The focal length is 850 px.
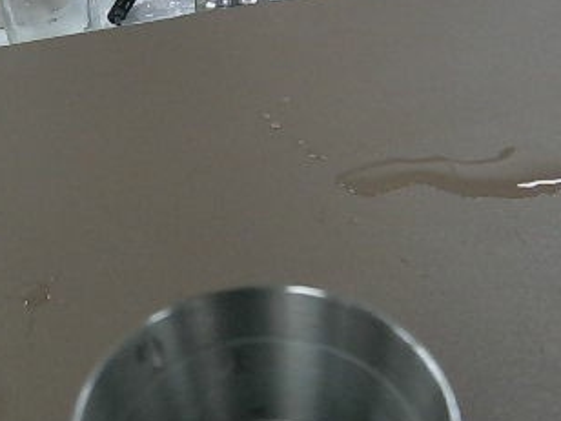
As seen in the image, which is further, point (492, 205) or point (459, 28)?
point (459, 28)

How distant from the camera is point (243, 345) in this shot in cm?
18.3

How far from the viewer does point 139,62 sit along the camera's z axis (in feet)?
1.41

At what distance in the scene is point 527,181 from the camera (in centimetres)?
33.3

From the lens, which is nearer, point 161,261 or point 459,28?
point 161,261

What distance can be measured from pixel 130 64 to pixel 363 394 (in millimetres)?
287

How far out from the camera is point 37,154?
36.6 centimetres

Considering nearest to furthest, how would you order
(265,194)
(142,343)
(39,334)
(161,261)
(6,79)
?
(142,343) < (39,334) < (161,261) < (265,194) < (6,79)

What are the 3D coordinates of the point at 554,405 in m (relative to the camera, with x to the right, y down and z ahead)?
(0.078, 0.055, 0.249)

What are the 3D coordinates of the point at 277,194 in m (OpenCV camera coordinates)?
(-0.001, -0.007, 0.335)

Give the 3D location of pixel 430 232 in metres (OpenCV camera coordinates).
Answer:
(0.055, 0.008, 0.312)

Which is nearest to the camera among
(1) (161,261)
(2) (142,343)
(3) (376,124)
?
(2) (142,343)

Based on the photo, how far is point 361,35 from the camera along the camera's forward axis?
440 millimetres

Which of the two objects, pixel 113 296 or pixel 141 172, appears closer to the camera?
pixel 113 296

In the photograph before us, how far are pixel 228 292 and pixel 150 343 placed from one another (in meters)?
0.02

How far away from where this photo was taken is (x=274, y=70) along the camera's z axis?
0.42 meters

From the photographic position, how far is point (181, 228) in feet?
1.05

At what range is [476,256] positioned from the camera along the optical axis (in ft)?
0.99

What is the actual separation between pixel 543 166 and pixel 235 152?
12.5 cm

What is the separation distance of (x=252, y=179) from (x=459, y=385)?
0.13 meters

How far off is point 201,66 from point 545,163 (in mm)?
174

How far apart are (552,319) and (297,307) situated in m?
0.13

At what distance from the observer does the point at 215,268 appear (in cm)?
30.2
